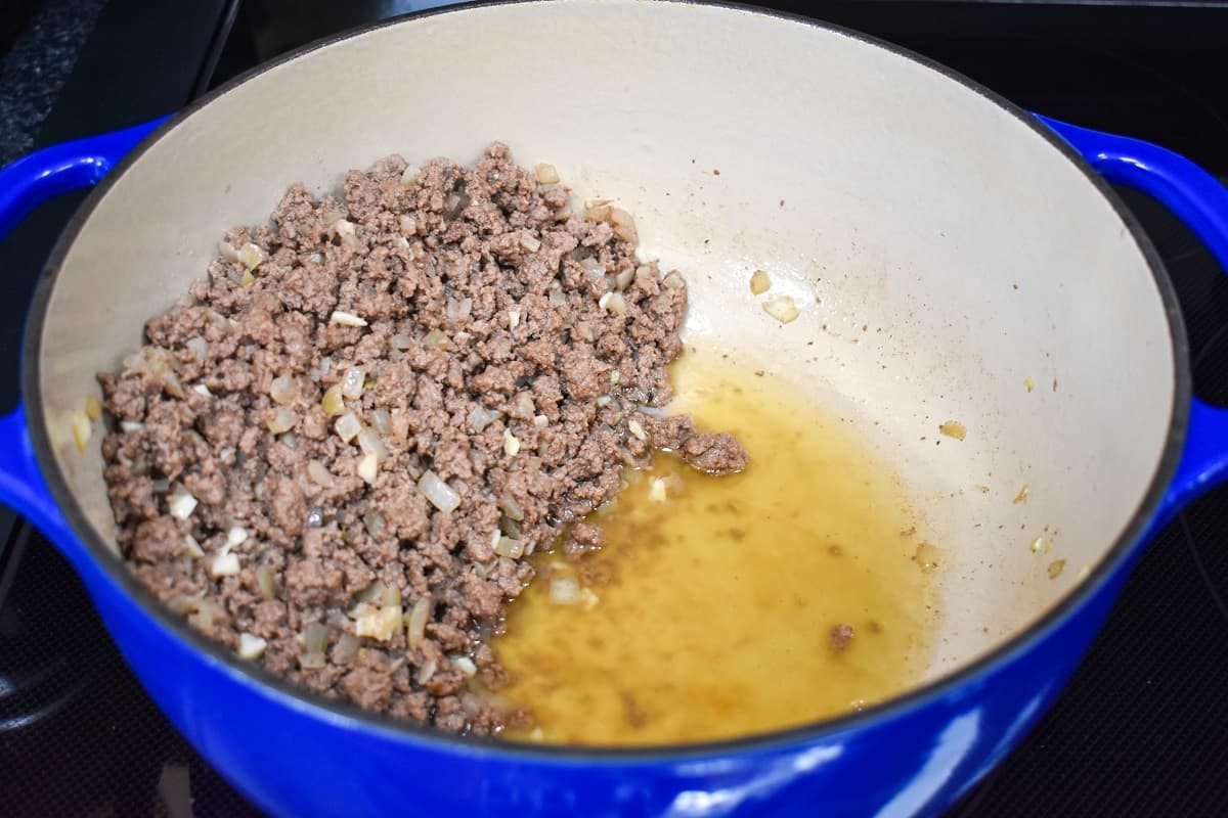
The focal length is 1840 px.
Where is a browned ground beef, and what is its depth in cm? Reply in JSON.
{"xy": [432, 389], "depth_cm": 47.4}
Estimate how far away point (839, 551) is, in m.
0.478
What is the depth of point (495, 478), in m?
0.472
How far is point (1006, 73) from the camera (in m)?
0.561
